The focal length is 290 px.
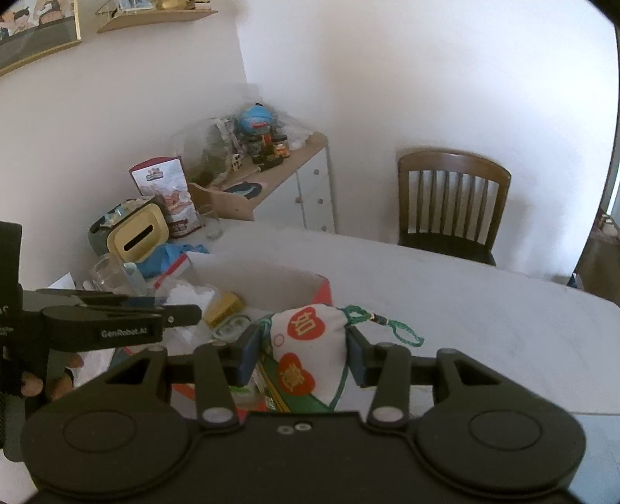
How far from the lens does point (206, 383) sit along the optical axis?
0.069 metres

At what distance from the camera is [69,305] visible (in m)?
0.144

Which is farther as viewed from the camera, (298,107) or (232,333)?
(298,107)

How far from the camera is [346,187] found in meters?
1.268

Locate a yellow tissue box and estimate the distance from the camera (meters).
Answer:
[138, 233], 0.624 meters

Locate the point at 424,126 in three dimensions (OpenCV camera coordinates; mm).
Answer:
(457, -531, 948)

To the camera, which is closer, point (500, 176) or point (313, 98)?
point (500, 176)

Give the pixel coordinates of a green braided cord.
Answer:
(395, 326)

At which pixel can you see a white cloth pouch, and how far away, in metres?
(306, 349), 0.120 metres

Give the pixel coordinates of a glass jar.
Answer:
(107,275)

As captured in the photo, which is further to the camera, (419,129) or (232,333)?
(419,129)

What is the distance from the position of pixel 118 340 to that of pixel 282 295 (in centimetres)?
31.6

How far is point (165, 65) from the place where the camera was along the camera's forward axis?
2.344ft

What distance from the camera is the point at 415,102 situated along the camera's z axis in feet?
2.965

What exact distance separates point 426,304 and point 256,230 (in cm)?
44.6

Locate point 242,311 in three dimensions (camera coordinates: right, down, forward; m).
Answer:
(-0.111, 0.083, 0.506)

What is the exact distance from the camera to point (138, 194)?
77.4 centimetres

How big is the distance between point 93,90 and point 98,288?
598mm

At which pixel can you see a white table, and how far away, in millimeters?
[465, 322], 414 millimeters

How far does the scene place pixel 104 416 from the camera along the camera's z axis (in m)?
0.046

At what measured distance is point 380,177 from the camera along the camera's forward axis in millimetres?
1172

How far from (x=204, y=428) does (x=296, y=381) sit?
70 mm
